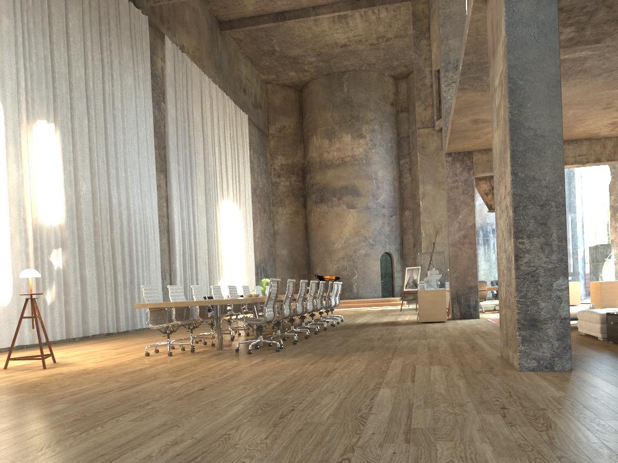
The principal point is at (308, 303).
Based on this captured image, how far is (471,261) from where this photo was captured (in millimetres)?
12200

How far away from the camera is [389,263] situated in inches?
1058

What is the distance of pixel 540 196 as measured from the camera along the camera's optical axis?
469 cm

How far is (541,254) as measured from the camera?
185 inches

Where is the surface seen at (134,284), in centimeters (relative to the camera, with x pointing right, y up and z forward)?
(-441, 48, 1340)

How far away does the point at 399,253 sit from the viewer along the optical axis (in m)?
27.2

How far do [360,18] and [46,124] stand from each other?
15.0 meters

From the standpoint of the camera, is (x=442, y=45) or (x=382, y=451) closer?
(x=382, y=451)

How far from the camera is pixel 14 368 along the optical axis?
22.8 feet

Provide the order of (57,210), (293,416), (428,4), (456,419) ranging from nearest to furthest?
(456,419) → (293,416) → (57,210) → (428,4)

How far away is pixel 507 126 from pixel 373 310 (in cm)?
1546

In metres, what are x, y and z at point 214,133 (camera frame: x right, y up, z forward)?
(-3.44, 6.18, 19.31)

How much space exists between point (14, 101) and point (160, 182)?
5875 millimetres

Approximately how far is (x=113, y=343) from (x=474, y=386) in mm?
7766

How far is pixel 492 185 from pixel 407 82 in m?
9.95

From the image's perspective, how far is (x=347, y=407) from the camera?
365 cm

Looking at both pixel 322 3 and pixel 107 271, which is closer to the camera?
pixel 107 271

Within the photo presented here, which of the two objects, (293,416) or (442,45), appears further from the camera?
(442,45)

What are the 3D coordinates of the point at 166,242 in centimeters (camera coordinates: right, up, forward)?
(-421, 181, 1565)

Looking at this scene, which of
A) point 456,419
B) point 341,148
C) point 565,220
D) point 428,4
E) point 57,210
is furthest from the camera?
point 341,148

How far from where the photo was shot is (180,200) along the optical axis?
53.8ft

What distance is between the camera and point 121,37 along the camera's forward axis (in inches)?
527

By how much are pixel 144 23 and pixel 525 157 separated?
1347 centimetres
